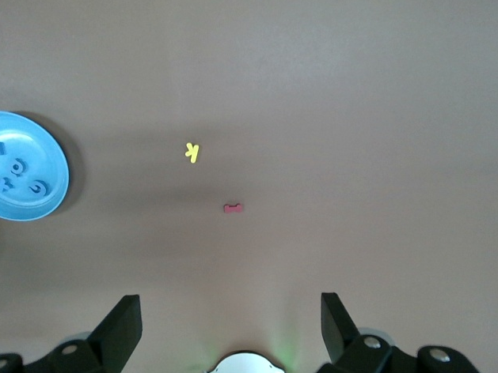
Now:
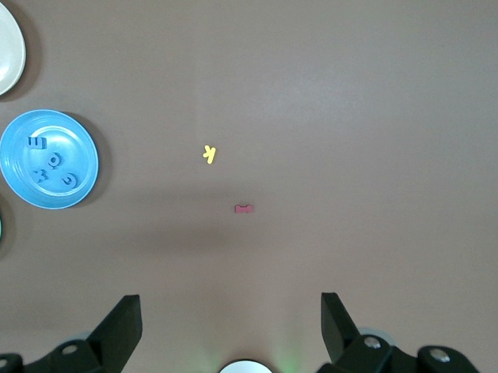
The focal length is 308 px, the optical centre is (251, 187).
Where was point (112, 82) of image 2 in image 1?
[72, 74]
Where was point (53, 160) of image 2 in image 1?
[16, 166]
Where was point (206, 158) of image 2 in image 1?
[189, 157]
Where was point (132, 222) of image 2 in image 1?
[114, 228]
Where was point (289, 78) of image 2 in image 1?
[278, 62]
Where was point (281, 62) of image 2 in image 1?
[268, 44]
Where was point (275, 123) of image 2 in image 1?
[264, 115]
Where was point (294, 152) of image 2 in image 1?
[286, 145]
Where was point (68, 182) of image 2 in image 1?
[37, 190]
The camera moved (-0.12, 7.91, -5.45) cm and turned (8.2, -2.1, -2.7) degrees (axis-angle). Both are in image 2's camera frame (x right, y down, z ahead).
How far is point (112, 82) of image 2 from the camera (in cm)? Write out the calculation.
Match in image 1: (72, 74)
Lens distortion: small
Without the rotation = (72, 74) rotated by (-8.2, 2.1, 2.7) degrees = (98, 116)
Parallax in y = 116 - 82 = 34 px
Pixels from centre = 116 - 187 = -71 px
Depth = (focal length * move down - pixels from centre * move ahead) / parallax = (308 * 7.91 - (-71) * (-5.45)) / 34 = (2436.28 - 386.95) / 34 = 2049.33 / 34 = 60.3 cm
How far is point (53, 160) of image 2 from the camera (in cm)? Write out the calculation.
Match in image 1: (16, 166)
Lens distortion: small
Without the rotation = (16, 166) rotated by (-8.2, 2.1, 2.7) degrees = (34, 200)
Parallax in y = 200 - 160 = 40 px
Pixels from centre = 200 - 187 = 13 px
Depth = (focal length * move down - pixels from centre * move ahead) / parallax = (308 * 7.91 - 13 * (-5.45)) / 40 = (2436.28 - (-70.85)) / 40 = 2507.13 / 40 = 62.7 cm
